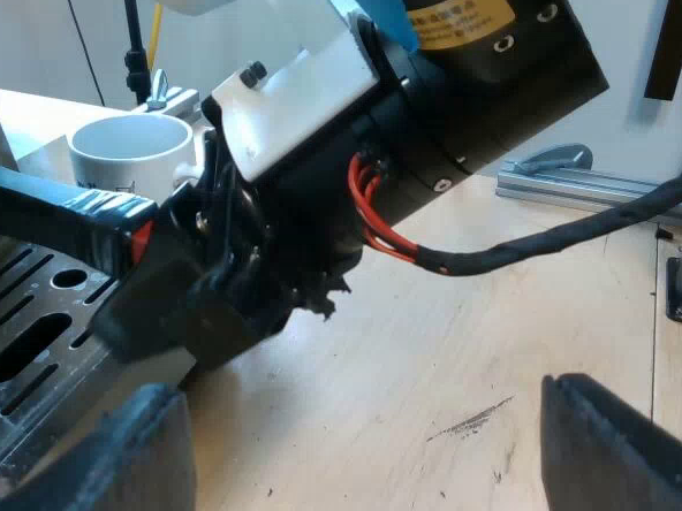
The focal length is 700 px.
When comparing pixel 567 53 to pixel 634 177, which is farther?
pixel 634 177

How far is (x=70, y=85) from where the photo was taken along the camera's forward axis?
1.326 metres

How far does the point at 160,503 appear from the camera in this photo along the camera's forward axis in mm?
105

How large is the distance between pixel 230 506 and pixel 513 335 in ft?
0.701

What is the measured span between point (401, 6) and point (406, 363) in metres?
0.279

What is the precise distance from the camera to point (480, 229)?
1.858ft

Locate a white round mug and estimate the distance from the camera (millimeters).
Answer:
(133, 147), 506 millimeters

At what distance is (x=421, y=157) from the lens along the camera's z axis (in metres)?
0.209

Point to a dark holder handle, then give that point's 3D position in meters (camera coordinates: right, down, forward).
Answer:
[46, 207], at (-0.110, -0.018, 0.263)

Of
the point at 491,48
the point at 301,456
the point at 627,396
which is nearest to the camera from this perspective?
the point at 491,48

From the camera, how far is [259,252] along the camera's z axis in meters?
0.220

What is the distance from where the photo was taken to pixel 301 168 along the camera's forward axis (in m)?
0.217

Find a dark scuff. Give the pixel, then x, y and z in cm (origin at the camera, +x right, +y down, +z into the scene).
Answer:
[472,421], at (7.3, 9.3, 38.7)

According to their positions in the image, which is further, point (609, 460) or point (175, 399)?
point (175, 399)

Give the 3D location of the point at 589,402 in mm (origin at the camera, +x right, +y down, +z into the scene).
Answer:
(36, 21, 101)

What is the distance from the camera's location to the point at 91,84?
1308 millimetres

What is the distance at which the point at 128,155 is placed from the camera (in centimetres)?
50.6

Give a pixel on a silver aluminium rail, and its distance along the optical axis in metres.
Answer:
(588, 182), 0.595 metres

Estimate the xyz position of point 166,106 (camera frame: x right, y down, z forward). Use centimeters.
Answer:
(-17.0, -14.5, 68.9)

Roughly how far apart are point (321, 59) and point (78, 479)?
0.150 metres

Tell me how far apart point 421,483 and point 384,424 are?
1.71 inches

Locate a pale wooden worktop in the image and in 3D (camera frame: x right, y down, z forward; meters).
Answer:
(449, 332), at (0.071, 0.050, 0.453)
